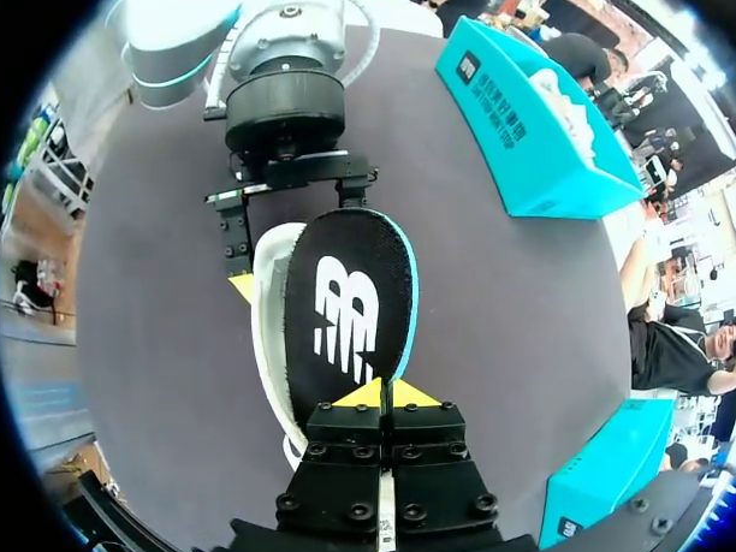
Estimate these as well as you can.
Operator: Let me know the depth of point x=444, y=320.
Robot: 0.252m
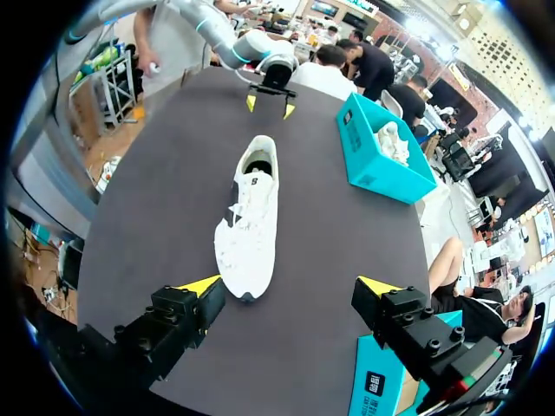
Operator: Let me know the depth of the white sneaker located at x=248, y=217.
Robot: 0.286m
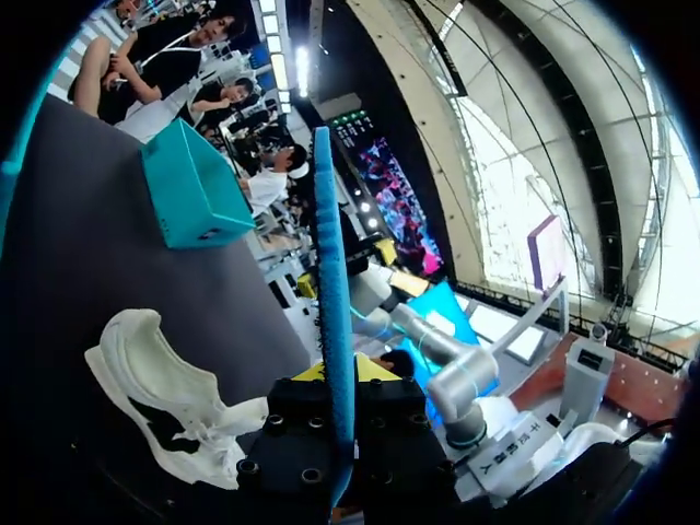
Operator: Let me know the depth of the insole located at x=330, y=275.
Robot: 0.065m
